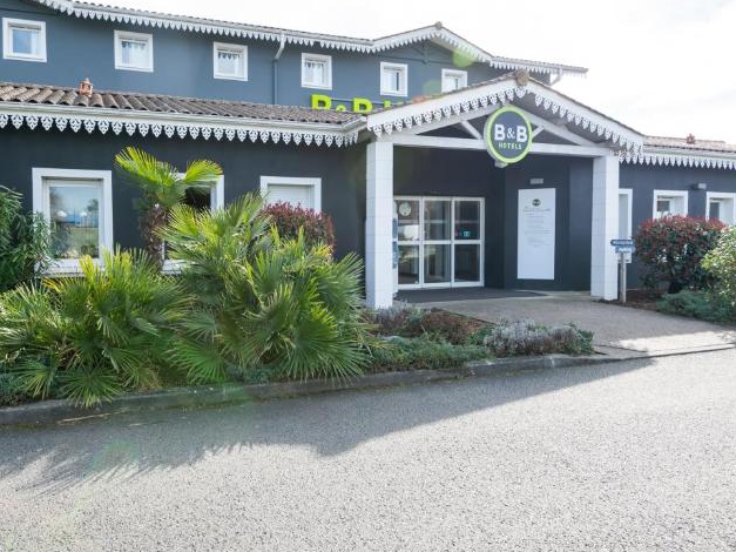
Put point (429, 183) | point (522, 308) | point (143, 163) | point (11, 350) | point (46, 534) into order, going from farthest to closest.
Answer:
point (429, 183) → point (522, 308) → point (143, 163) → point (11, 350) → point (46, 534)

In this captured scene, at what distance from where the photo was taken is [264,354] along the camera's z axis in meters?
5.88

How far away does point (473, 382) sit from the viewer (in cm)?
637

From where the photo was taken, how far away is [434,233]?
1413cm

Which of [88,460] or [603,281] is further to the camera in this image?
[603,281]

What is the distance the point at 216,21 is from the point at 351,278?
45.8ft

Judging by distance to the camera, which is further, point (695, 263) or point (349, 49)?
point (349, 49)

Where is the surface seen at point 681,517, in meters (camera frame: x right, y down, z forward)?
(1.69, 1.31, 3.45)

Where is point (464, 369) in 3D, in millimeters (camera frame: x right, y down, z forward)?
(1016, 1009, 6550)

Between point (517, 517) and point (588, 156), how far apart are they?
409 inches

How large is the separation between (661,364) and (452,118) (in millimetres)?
5116

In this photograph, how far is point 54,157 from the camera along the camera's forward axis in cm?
887

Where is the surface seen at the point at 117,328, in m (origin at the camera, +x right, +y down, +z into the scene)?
(-2.30, 0.48, 5.13)

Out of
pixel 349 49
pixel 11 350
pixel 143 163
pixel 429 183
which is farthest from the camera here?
pixel 349 49

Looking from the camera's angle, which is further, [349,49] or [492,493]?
[349,49]

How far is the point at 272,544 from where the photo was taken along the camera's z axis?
293cm

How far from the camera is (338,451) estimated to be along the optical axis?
167 inches

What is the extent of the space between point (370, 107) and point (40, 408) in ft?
52.3

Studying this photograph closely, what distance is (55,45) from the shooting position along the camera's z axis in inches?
621

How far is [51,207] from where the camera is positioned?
908cm

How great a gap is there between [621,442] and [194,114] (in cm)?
759

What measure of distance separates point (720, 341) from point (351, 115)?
695 cm

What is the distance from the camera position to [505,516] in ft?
11.0
